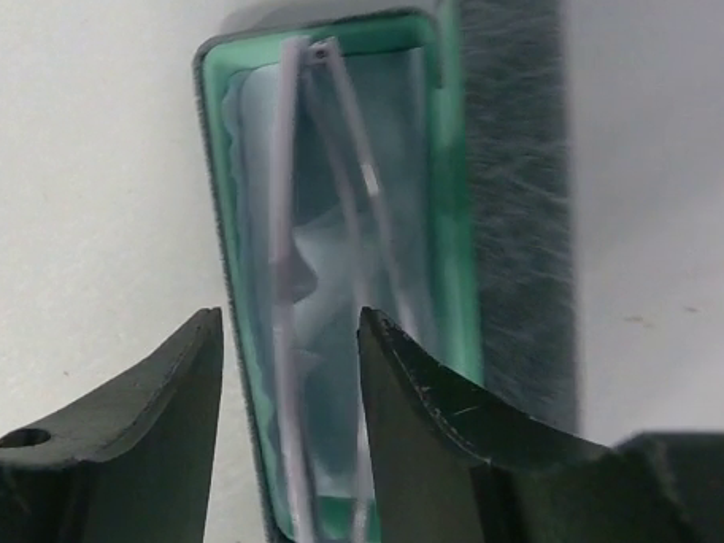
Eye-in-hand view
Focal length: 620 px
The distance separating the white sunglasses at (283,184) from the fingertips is 46 mm.
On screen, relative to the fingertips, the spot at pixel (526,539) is lower.
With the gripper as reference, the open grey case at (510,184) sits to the right.
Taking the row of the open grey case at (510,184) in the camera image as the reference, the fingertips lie below it.
